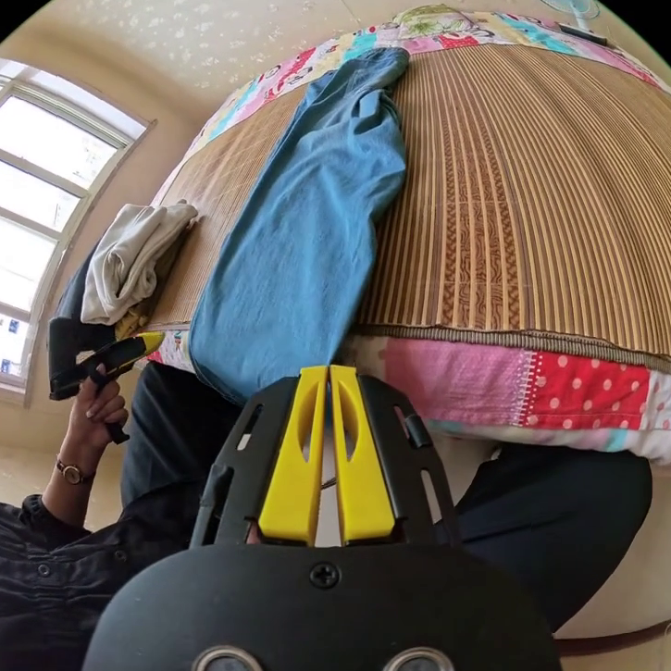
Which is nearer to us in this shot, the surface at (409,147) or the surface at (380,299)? the surface at (380,299)
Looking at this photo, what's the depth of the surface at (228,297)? ~31.7 centimetres
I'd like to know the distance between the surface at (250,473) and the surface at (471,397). ~17.6 centimetres
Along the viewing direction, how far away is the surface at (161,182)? ~122.9 centimetres
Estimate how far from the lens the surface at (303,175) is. ~34.3 centimetres
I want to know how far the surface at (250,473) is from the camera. ~6.5 centimetres
